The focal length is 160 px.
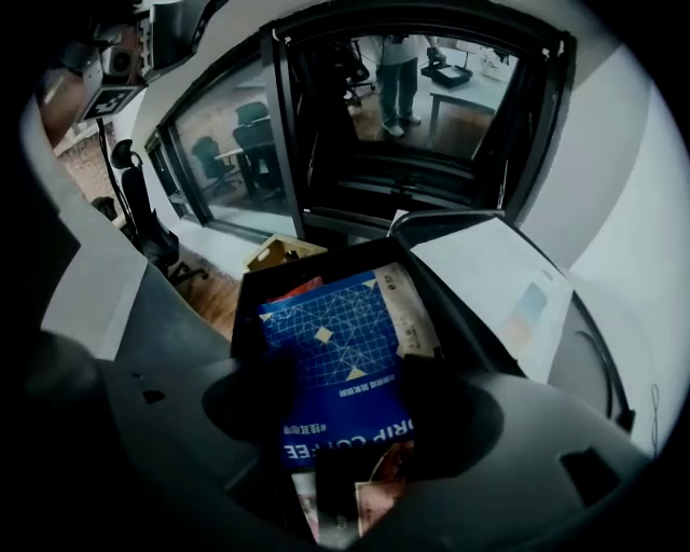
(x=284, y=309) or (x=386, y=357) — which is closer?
(x=386, y=357)

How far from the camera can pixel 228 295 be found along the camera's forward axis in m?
1.02

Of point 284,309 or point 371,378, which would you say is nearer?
point 371,378

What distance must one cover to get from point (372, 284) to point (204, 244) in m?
1.98

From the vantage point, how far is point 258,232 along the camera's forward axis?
1.28 metres

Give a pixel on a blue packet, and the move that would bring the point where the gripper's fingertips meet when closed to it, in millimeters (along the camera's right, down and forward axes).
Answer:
(329, 345), offset (-6, -3, -1)

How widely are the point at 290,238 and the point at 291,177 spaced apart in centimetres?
36.3

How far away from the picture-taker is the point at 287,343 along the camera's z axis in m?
0.11

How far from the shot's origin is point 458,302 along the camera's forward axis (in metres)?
0.08

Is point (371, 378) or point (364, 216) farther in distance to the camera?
point (364, 216)

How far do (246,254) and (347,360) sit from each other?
138.8cm

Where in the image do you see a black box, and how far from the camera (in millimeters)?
(251, 284), 123 millimeters

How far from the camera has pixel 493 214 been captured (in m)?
0.12

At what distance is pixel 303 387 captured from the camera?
91 mm

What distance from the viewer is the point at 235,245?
127.2cm

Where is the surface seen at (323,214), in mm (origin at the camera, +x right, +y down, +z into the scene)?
(-119, -295, 782)

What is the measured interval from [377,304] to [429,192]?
0.93m

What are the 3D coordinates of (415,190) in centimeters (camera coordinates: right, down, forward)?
(37.7, -45.7, 80.4)

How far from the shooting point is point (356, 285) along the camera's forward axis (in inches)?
4.96
